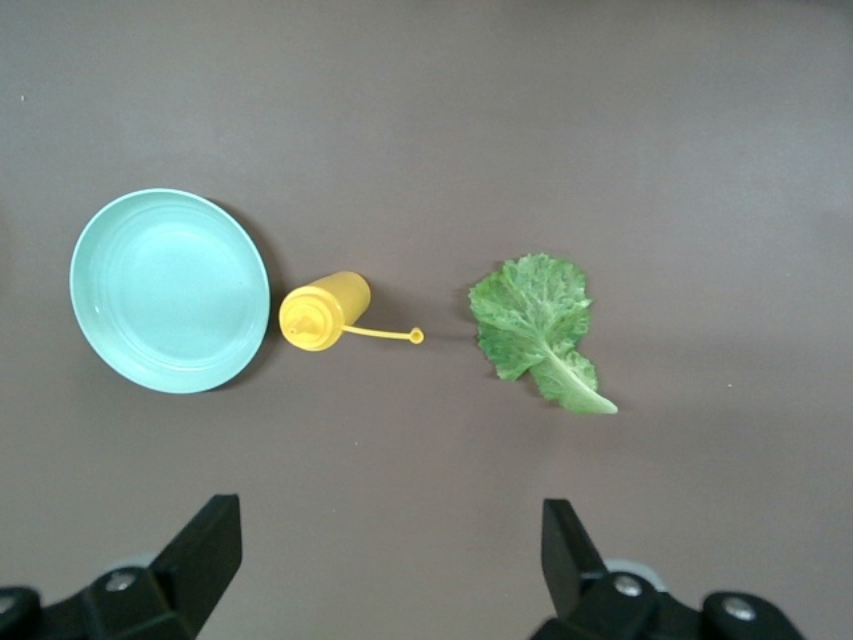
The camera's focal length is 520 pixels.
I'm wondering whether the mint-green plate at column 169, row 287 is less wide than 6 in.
nope
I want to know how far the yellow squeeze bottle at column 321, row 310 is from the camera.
about 14.3 in
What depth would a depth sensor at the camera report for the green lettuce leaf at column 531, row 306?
about 19.1 in
